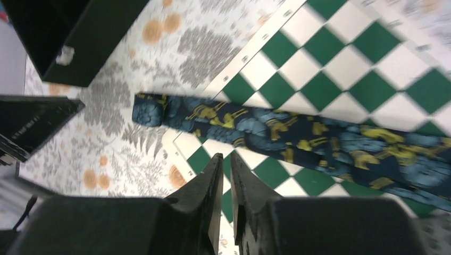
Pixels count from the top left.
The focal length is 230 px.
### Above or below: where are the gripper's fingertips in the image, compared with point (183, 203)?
above

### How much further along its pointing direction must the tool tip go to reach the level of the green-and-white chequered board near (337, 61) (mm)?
about 146 millimeters

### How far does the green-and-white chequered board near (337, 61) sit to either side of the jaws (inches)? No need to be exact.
5 inches right

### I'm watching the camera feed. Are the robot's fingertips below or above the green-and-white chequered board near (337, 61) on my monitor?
below

